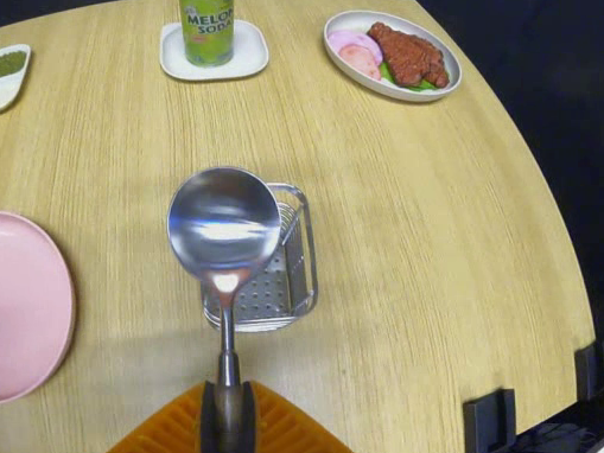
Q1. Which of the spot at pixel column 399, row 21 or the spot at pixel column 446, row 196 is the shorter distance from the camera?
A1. The spot at pixel column 446, row 196.

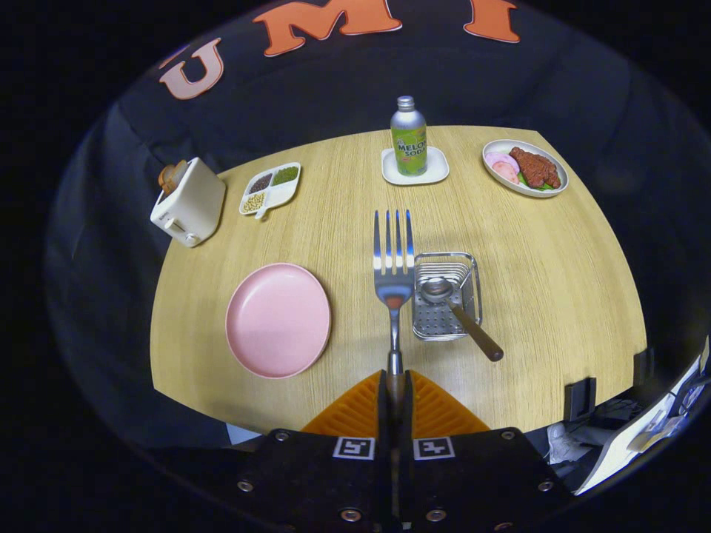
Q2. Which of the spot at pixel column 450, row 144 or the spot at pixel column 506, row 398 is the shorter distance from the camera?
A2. The spot at pixel column 506, row 398.

